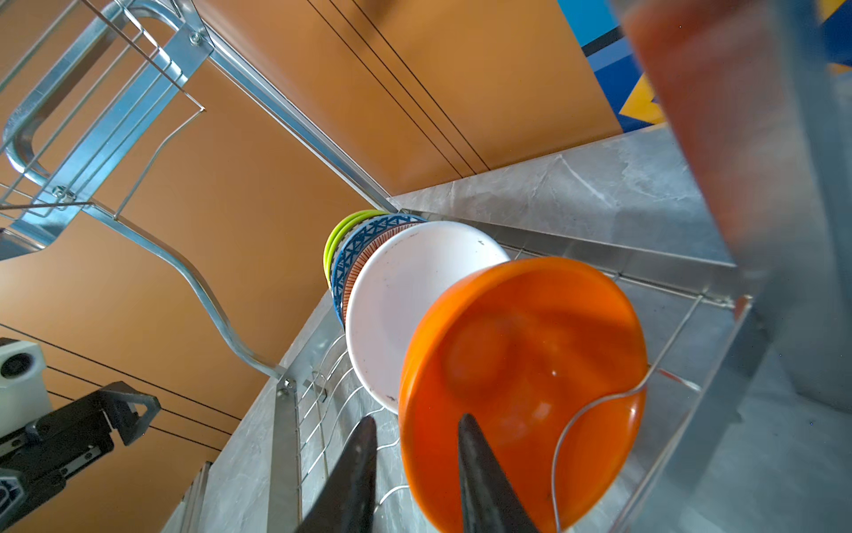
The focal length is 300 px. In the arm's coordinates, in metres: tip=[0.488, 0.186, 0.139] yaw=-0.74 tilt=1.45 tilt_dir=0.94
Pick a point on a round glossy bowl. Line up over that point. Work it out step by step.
Round glossy bowl: at (522, 361)
Where the gripper would land: (545, 505)
Offset right in the picture ~ 0.015 m (measured in the arm's xy plane; from this camera angle, the point appears left of the landing spot)
Offset up in the picture ~ 0.053 m
Picture right, in the arm's axes = (cos(yaw), sin(yaw)) = (cos(-0.74), sin(-0.74)) = (0.738, -0.674)
Picture up, in the arm's axes = (-sin(yaw), cos(yaw)) = (0.674, 0.738)
Move = offset right * picture right + offset up * picture up = 0.015 * (0.738, -0.674) + 0.053 * (0.674, 0.738) = (0.047, 0.029) m
New position = tip + move = (0.488, 0.186) + (0.047, 0.029) = (0.535, 0.215) m
Length of the move = sqrt(0.047**2 + 0.029**2) = 0.055 m
Lined up already (within 0.02 m)? 0.055 >= 0.02, so no
